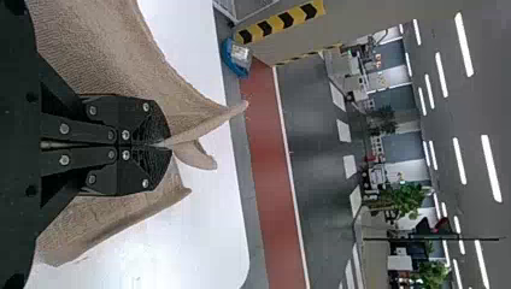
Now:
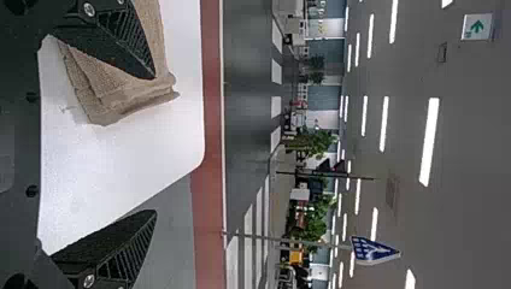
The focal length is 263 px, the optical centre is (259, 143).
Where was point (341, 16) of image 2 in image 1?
[401, 63]
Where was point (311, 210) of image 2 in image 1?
[419, 282]
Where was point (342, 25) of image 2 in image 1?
[405, 71]
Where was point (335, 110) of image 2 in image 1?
[420, 158]
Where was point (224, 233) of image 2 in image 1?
out of view
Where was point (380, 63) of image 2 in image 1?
[462, 99]
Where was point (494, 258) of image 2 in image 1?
out of view
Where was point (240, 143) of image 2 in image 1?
[316, 212]
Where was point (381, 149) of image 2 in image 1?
[497, 199]
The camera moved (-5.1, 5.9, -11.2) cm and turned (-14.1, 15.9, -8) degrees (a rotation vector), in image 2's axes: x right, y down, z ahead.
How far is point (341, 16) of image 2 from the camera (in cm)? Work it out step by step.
In image 1: (401, 63)
Lens distortion: small
With the camera's turn undone = (401, 63) rotated by (14.1, -15.9, 8) degrees = (340, 15)
Parallax in x = 340 − 341 = -1 px, too small to triangulate
Depth ≈ 1309.0 cm
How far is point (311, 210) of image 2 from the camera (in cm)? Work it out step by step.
In image 1: (419, 282)
Lens distortion: small
With the camera's turn undone = (419, 282) rotated by (14.1, -15.9, 8) degrees = (310, 210)
Parallax in x = 310 − 311 = -1 px, too small to triangulate
Depth ≈ 1314.3 cm
